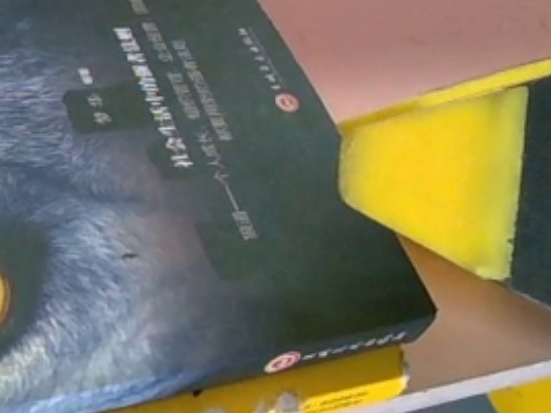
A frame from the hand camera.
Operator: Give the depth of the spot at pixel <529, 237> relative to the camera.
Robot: 14.9 centimeters
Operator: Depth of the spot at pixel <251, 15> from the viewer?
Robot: 23.2 centimeters
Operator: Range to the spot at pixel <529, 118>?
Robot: 14.7 centimeters
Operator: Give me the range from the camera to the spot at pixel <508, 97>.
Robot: 14.7 centimeters
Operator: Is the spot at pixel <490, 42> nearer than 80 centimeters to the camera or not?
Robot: yes
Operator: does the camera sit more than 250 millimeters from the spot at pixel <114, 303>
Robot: no
